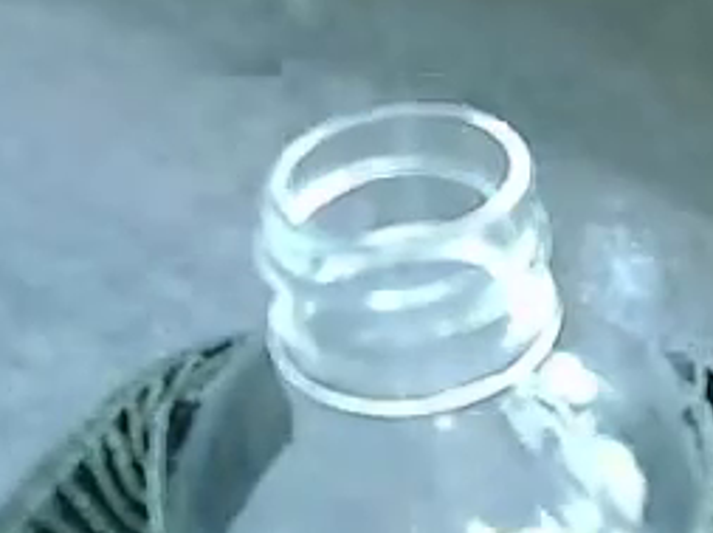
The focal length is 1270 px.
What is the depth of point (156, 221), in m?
0.36
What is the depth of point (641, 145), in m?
0.40
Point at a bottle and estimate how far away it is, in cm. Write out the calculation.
Pixel: (435, 486)
Opposite edges: (181, 451), (697, 451)
Span in the image = 697 - 181 = 516 px
Actual span ≈ 4.4 cm
Distance = focal length × actual span / span in the image = 1270 × 4.4 / 516 = 10.8 cm
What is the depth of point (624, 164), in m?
0.39
